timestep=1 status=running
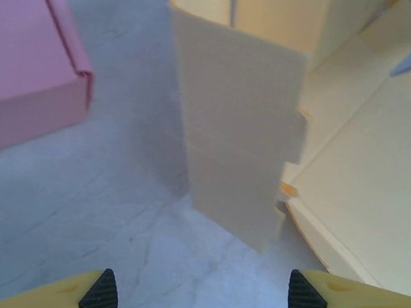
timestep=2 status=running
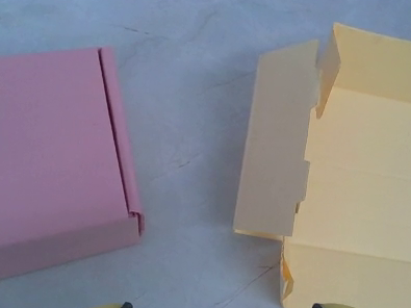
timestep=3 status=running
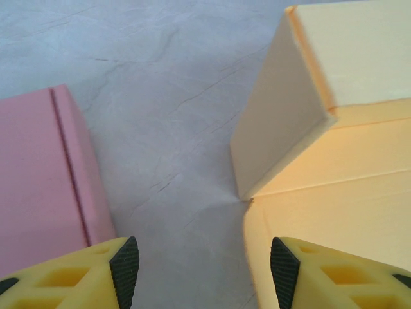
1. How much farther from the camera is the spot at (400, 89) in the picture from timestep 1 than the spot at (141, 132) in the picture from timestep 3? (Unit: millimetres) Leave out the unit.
76
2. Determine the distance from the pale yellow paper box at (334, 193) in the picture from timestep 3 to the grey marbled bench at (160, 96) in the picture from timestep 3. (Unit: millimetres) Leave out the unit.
137
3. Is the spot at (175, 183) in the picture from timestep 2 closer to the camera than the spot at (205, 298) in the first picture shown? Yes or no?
No
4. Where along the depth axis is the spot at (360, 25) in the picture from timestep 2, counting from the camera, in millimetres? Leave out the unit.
335
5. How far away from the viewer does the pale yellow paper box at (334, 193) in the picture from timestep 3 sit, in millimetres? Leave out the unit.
163
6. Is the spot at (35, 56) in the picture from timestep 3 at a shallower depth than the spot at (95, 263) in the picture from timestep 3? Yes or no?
No
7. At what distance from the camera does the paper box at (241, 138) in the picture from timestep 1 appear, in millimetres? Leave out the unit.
103
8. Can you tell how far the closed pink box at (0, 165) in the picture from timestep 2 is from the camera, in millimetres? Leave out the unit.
191
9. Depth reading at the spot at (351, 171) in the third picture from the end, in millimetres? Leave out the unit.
210
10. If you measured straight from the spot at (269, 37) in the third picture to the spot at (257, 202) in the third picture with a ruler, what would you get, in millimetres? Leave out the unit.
146
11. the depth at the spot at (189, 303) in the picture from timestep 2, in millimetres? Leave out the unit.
212
